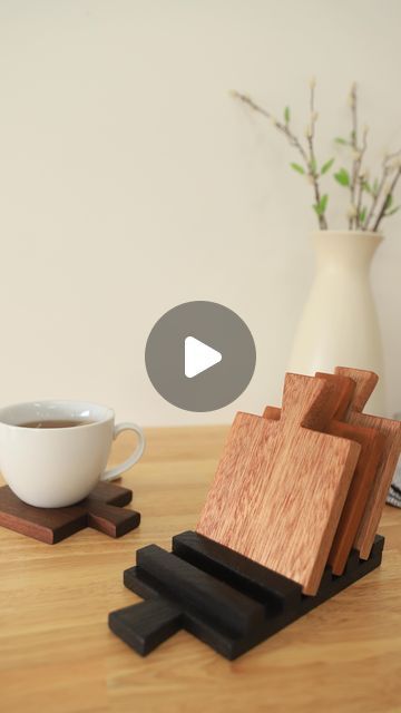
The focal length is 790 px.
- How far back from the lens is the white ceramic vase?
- The distance between the lens and the white ceramic vase is 69.2 centimetres.
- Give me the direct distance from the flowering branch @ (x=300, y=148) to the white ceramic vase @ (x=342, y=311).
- The real-world distance between the flowering branch @ (x=300, y=148) and the white ceramic vase @ (x=342, y=311) is approximately 18.4 centimetres.
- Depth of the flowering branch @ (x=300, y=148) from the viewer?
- The flowering branch @ (x=300, y=148) appears at a camera distance of 77.3 centimetres.
